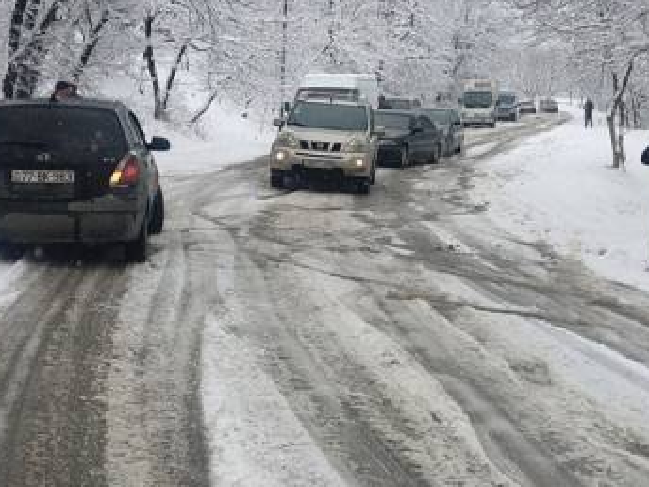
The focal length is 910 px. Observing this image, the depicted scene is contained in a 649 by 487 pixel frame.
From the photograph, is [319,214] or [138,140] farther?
[319,214]

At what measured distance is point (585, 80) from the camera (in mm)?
26843

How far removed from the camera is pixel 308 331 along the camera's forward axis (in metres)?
6.62

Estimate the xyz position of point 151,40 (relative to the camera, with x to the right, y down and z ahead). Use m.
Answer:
(-6.51, -7.62, 33.67)

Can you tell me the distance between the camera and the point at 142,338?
20.2 feet

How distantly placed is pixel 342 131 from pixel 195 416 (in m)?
14.1

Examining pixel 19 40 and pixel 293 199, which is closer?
pixel 293 199

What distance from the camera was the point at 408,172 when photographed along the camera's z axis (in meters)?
23.7

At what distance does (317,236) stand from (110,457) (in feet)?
25.8

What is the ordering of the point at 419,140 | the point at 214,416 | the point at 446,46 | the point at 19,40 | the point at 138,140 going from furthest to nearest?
the point at 446,46
the point at 419,140
the point at 19,40
the point at 138,140
the point at 214,416

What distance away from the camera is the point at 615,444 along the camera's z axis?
15.4 ft

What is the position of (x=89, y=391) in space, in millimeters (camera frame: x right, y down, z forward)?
(-1318, 830, 4965)

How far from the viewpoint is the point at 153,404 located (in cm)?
478

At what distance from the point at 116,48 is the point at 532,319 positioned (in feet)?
78.6

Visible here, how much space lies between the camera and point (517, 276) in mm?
9661

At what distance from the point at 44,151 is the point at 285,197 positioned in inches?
334

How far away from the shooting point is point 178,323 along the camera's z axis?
21.8 feet

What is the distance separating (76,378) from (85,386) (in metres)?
0.17

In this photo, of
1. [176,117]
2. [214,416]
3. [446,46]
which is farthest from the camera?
[446,46]

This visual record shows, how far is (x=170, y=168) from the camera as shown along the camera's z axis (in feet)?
73.4

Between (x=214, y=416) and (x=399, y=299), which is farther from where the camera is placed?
(x=399, y=299)

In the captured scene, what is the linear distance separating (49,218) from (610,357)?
16.5 ft

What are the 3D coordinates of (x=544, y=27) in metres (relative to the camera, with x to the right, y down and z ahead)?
(4.09, -4.08, 17.82)
